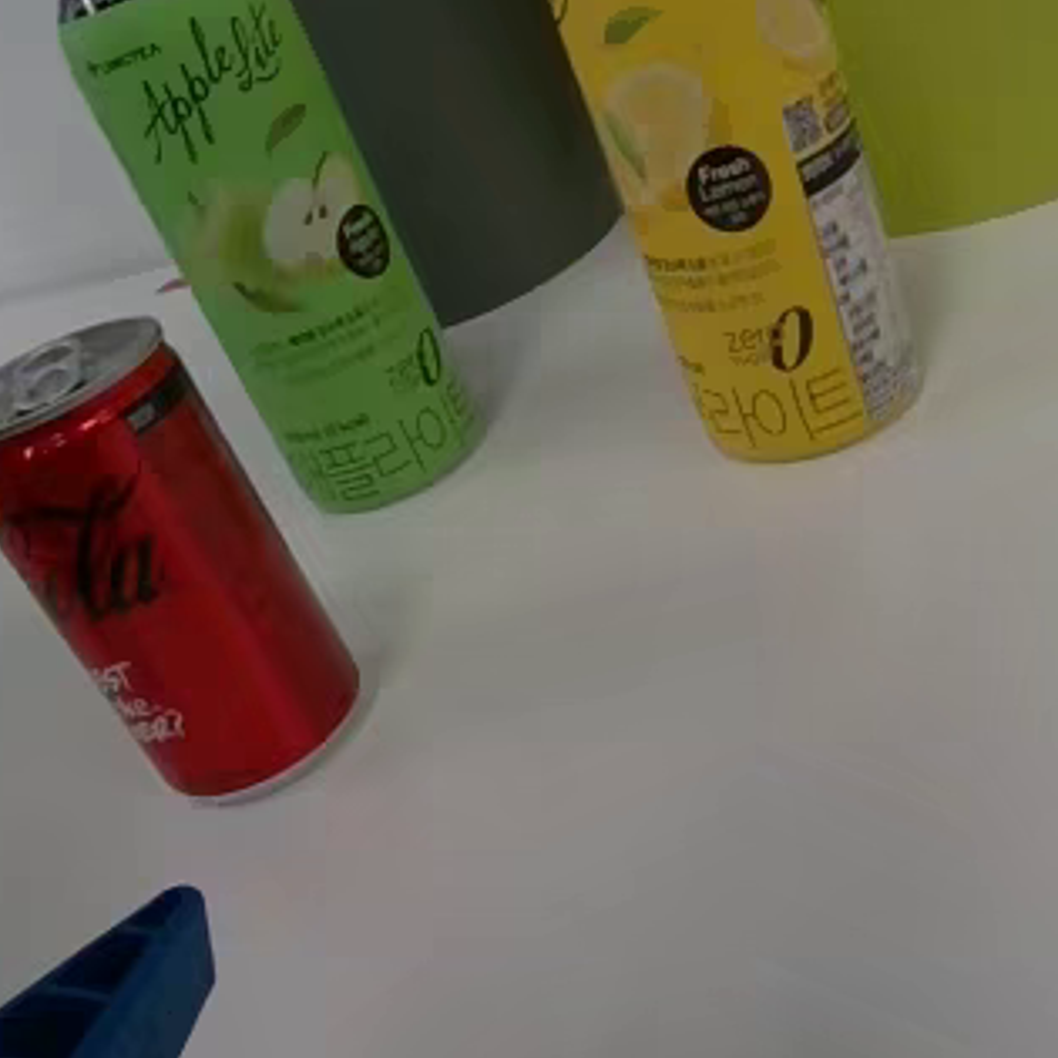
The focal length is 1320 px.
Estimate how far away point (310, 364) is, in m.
0.39
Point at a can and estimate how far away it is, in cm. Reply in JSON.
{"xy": [149, 565], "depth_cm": 27.9}
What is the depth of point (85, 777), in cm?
34.4
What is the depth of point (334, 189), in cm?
38.0
